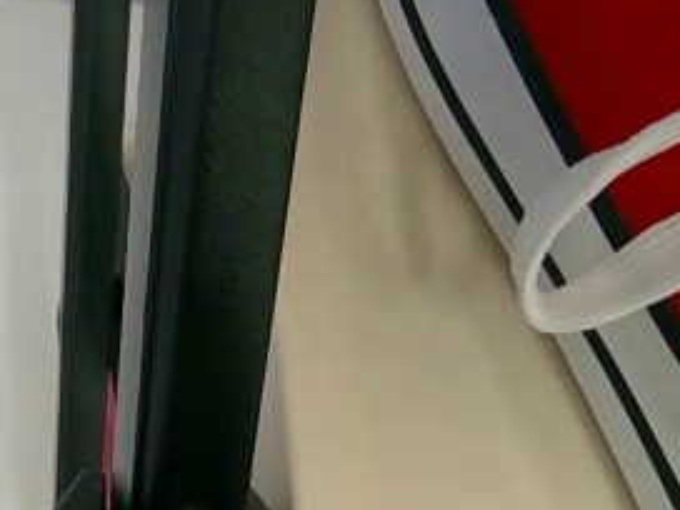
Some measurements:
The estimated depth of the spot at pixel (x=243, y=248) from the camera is 9.8 centimetres.
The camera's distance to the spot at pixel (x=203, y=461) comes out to 10.2 centimetres.
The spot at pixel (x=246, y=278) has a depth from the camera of 9.9 centimetres.
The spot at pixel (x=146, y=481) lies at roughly 10.2 centimetres from the camera.
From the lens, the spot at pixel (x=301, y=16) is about 9.4 centimetres away.
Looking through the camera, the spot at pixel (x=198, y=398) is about 10.0 centimetres away.
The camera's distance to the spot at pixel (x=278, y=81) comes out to 9.5 centimetres.
